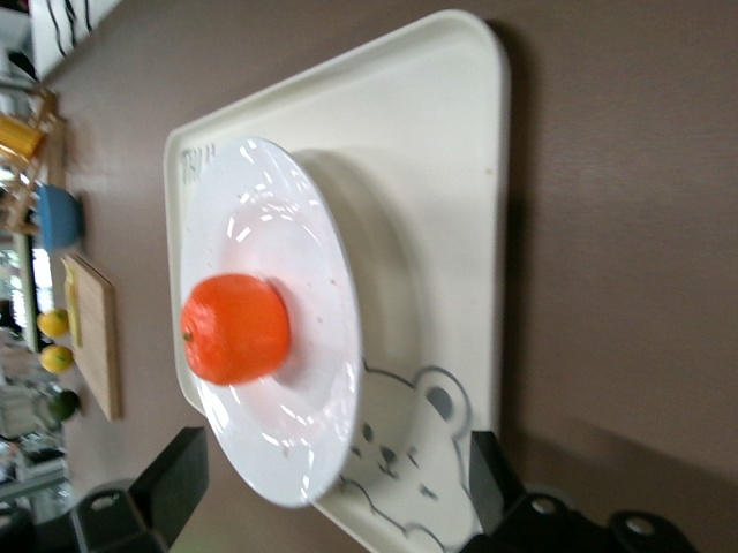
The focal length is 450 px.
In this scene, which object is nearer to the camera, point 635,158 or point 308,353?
point 635,158

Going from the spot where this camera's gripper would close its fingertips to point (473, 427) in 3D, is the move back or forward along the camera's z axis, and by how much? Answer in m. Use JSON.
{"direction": "forward", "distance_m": 0.037}

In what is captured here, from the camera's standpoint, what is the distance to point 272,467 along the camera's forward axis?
289mm

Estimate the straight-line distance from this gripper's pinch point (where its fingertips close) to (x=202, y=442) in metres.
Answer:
0.049

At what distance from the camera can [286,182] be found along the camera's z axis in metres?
0.248

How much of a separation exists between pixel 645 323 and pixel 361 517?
0.202m

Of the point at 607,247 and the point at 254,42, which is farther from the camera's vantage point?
the point at 254,42

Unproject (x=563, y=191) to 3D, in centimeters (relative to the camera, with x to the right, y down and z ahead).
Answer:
(7.1, -3.2, 16.5)

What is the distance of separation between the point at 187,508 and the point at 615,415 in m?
0.145

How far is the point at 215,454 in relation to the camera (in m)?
0.447

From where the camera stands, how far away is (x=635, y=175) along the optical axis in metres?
0.146

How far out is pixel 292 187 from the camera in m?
0.245

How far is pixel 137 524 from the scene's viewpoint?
98 mm

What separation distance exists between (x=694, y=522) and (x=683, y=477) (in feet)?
0.046

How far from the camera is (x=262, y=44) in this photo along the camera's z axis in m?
0.314

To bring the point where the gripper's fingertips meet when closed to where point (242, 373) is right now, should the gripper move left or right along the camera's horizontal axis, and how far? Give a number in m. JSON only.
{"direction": "left", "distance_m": 0.071}

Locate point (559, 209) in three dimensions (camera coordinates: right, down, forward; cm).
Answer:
(7.0, -2.6, 16.7)

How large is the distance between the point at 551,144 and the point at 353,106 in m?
0.117

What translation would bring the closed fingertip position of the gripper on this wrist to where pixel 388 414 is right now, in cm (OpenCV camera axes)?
(2.0, 1.4, 7.9)

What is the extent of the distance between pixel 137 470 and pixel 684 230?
807mm

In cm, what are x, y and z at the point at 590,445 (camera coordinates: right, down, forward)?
(8.2, 6.2, 16.5)

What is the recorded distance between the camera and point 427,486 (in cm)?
22.5

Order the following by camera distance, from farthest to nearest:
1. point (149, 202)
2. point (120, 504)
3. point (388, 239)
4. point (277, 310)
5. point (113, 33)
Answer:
point (113, 33), point (149, 202), point (277, 310), point (388, 239), point (120, 504)

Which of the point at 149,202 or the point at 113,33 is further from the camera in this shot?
the point at 113,33

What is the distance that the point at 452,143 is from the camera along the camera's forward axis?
0.197m

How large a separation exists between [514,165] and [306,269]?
14.9 centimetres

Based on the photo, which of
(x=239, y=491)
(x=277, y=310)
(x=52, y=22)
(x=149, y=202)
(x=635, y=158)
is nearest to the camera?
(x=635, y=158)
